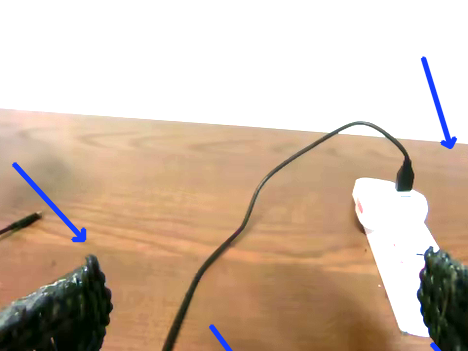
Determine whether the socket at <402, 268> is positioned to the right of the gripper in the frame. yes
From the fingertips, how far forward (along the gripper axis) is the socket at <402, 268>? approximately 0.157 m
